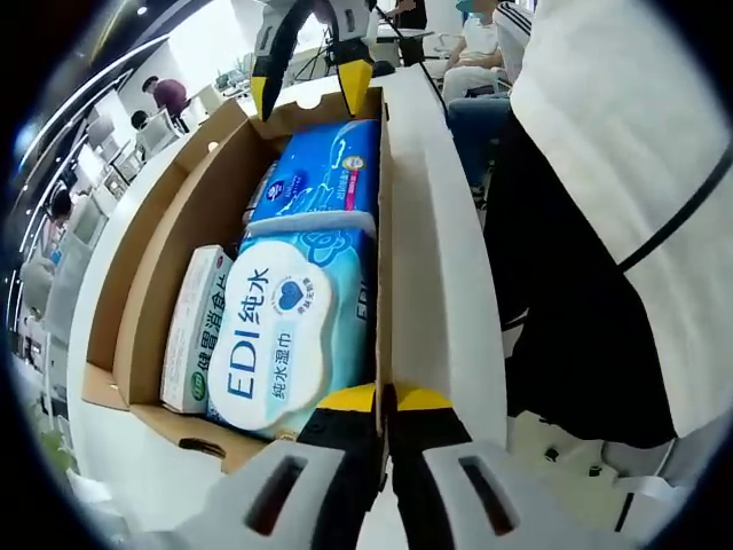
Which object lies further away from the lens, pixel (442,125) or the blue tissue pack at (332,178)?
Pixel (442,125), it's more distant.
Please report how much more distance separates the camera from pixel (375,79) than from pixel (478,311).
25.7 centimeters farther.
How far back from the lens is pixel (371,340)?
14.1 centimeters.
